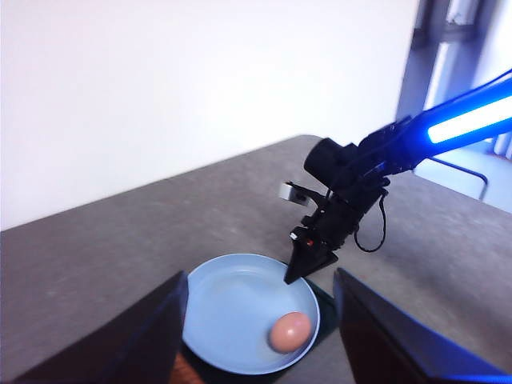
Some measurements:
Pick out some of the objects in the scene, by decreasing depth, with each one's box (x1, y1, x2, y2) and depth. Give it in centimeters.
light blue plate: [183, 254, 320, 374]; 57.7 cm
pink round object: [270, 312, 311, 353]; 50.1 cm

